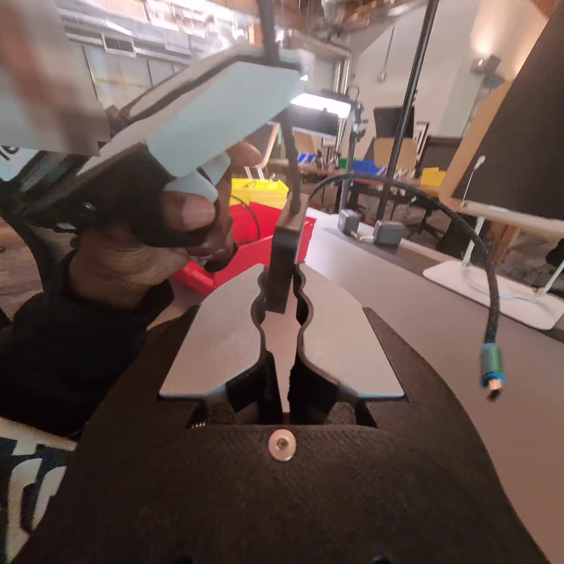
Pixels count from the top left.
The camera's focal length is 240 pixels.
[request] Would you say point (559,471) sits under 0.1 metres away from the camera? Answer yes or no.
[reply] no
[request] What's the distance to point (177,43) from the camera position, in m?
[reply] Roughly 4.734 metres from the viewpoint.
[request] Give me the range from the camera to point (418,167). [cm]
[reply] 252.7 centimetres or so.
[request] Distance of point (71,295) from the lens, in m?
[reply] It's about 0.176 metres away.
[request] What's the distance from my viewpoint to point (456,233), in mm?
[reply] Close to 1902 millimetres.
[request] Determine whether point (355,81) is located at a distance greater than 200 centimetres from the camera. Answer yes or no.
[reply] yes
